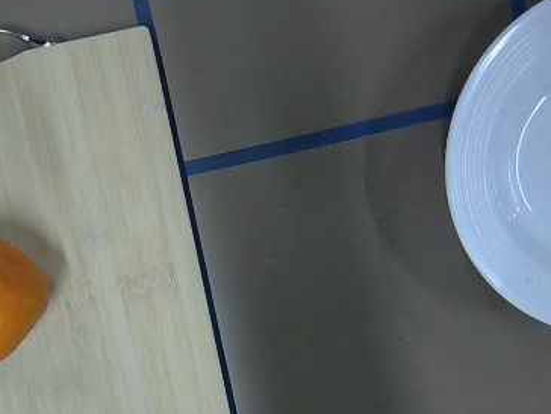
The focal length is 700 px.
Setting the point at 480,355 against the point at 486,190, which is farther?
the point at 480,355

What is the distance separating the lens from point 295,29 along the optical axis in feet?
1.550

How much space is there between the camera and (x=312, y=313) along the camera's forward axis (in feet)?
1.604

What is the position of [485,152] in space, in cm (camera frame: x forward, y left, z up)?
(46.7, -13.2, 3.4)

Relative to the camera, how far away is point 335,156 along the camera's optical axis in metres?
0.483

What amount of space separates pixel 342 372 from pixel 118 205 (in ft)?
0.638

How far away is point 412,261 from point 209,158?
0.156 metres

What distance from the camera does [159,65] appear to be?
18.34 inches

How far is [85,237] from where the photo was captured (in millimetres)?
461

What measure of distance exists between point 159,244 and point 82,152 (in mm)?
80

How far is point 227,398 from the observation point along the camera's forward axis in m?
0.487

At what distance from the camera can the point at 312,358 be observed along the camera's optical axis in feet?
1.612

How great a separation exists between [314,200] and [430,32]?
0.133 metres

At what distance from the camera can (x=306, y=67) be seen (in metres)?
0.475

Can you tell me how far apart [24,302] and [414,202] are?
26.5 cm

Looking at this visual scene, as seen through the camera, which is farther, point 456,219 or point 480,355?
point 480,355

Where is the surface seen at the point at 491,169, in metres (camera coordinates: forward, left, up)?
(0.470, -0.137, 0.024)

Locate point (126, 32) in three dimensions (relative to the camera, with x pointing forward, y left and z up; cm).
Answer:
(45.6, 9.7, 11.3)

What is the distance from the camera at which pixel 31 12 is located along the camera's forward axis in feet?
1.484

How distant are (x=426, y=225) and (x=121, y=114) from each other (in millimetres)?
219

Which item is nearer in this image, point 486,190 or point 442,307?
point 486,190
